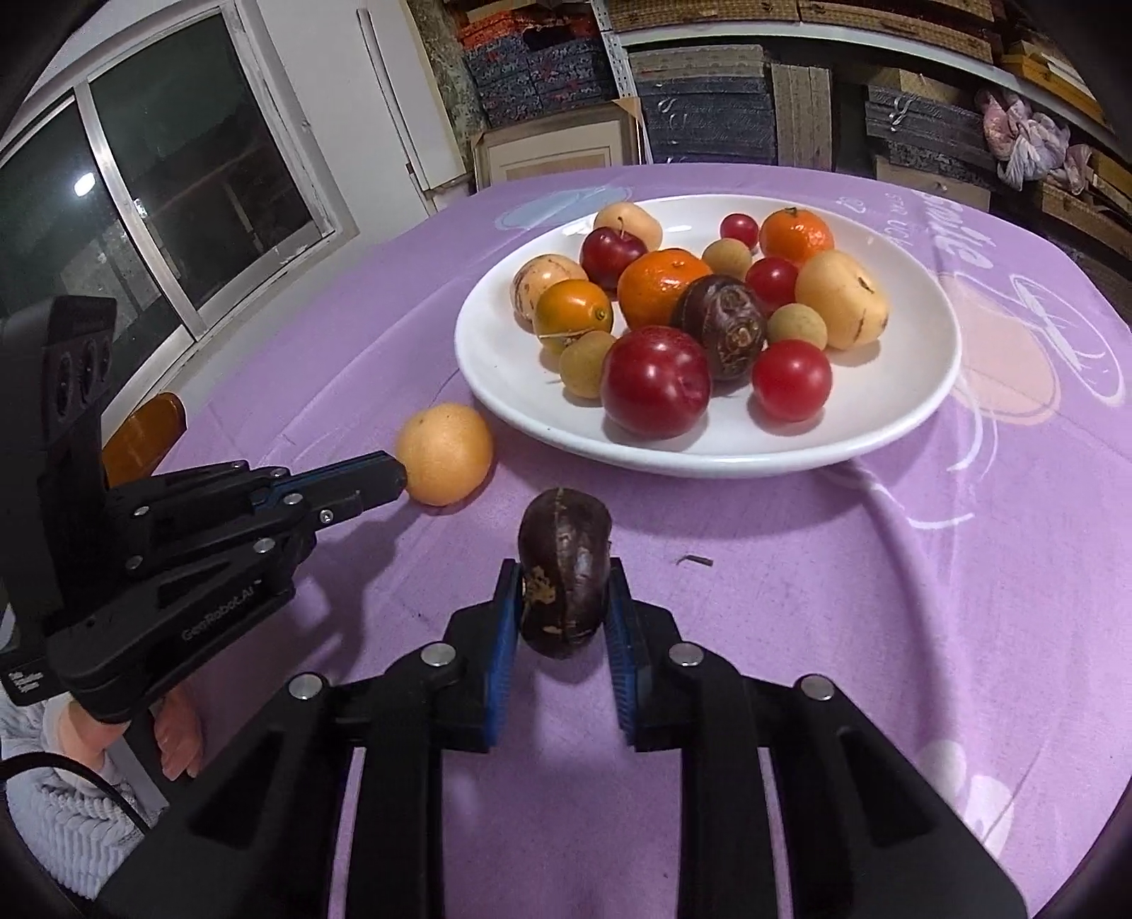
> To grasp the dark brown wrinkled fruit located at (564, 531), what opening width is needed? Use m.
0.021 m
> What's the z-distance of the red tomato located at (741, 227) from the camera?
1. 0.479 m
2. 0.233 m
2. 0.233 m
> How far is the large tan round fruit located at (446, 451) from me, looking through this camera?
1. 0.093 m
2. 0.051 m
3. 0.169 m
3. 0.169 m
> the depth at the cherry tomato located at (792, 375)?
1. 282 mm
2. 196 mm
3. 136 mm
3. 136 mm
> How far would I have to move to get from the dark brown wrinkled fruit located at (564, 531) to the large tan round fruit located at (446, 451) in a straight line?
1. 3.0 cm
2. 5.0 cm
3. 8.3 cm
3. 8.3 cm
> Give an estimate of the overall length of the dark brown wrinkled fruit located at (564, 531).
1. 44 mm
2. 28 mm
1. 44 mm
